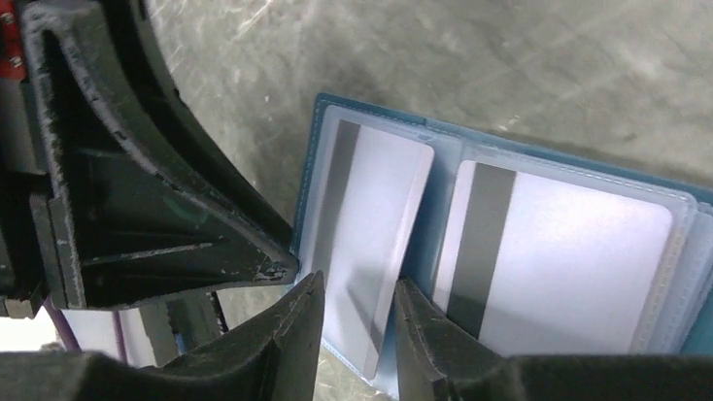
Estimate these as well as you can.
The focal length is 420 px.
To come at the white credit card at (555, 243) from its side facing the gripper, should you approach it from its right or left, in the camera's view?
left

With x growing to the right, is centre_x minus the white credit card at (555, 243)'s x less than zero?
yes

